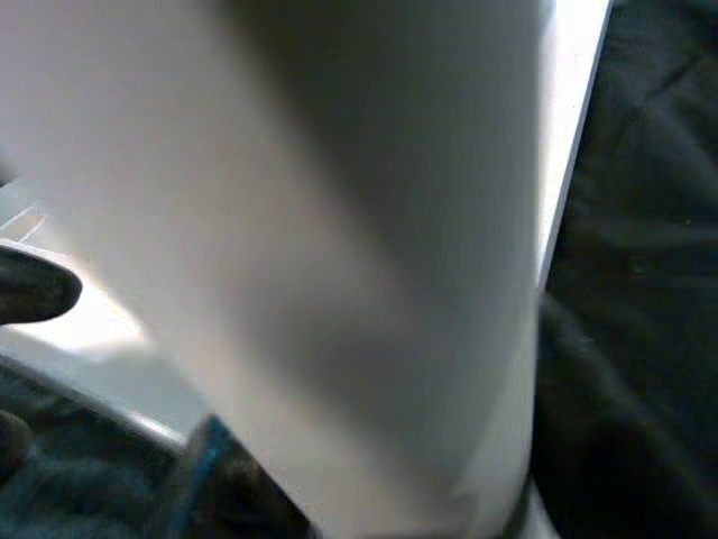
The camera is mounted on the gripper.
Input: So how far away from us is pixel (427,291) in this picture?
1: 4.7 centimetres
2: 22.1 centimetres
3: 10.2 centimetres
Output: 1
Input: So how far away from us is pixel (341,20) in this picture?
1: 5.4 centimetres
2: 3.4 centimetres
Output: 2
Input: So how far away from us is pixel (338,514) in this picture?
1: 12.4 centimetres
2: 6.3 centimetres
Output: 2
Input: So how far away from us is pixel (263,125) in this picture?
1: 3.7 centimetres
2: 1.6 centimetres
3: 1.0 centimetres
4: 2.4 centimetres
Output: 1
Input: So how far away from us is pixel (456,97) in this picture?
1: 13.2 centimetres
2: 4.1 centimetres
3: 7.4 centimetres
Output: 2
